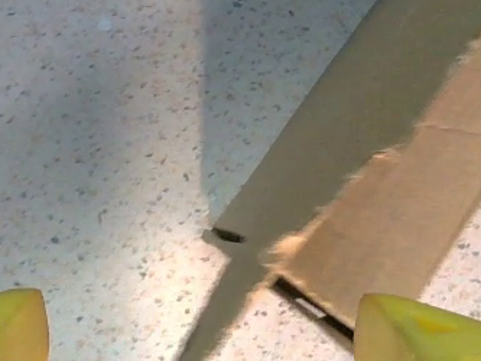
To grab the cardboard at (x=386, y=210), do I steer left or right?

Right

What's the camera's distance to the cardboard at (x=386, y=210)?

146 mm

